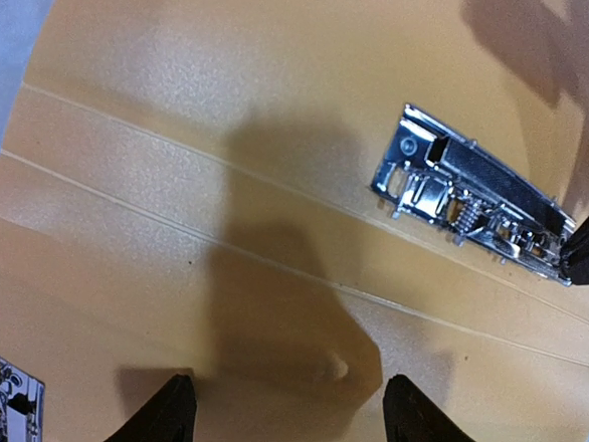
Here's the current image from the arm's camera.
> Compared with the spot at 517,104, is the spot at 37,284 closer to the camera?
Yes.
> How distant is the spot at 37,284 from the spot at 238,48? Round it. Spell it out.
Nine centimetres.
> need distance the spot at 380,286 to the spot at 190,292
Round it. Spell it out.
Six centimetres.
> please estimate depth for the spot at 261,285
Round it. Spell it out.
Ten centimetres.
